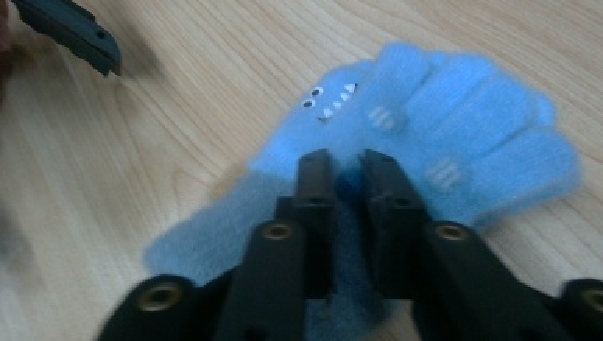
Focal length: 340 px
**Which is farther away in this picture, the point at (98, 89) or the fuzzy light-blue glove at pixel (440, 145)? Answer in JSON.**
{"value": "point at (98, 89)"}

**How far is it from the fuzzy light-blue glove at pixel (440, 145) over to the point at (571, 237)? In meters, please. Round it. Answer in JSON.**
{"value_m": 0.06}

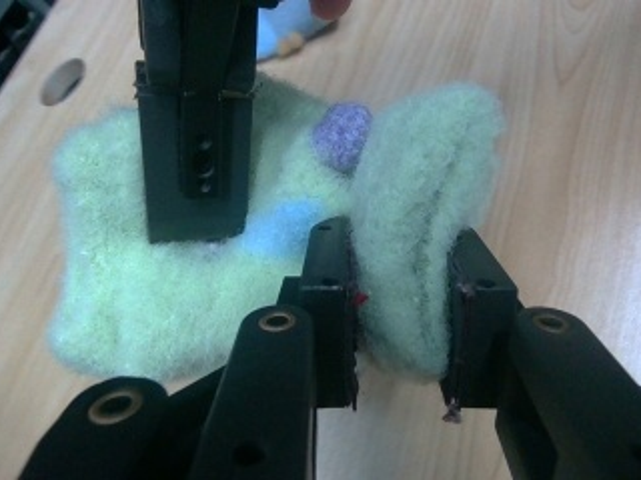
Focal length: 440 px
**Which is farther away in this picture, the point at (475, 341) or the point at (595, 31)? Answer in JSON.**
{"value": "point at (595, 31)"}

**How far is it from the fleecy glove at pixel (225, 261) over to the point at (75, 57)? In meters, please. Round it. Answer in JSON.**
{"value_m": 0.39}

